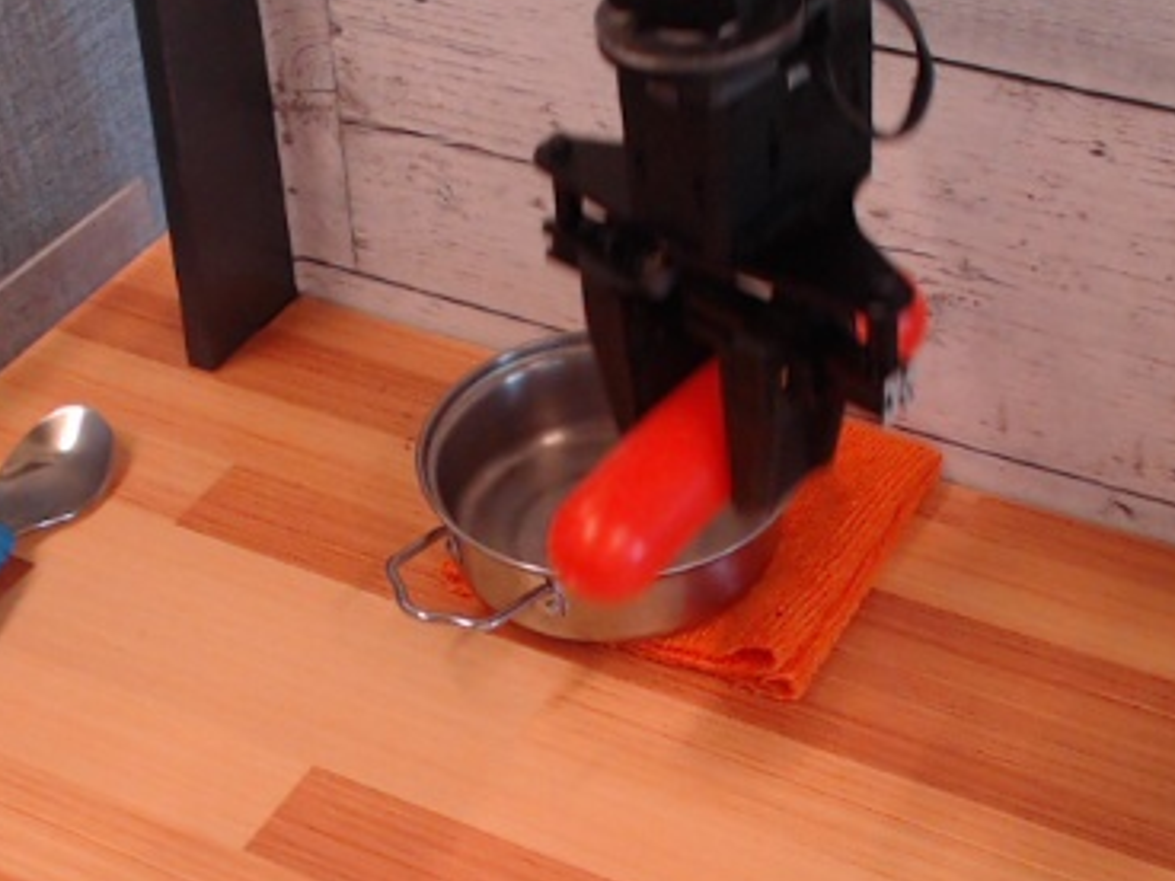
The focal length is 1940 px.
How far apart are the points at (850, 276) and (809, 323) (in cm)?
1.4
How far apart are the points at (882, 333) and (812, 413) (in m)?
0.046
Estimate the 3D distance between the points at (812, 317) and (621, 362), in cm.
5.5
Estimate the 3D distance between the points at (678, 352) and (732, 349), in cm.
4.4
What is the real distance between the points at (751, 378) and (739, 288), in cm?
2.8
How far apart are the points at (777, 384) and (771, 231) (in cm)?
3.1
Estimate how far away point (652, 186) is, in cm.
39.1
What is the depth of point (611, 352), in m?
0.430
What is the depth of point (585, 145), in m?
0.426
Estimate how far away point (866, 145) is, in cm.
40.1
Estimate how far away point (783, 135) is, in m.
0.381
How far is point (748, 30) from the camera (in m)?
0.357
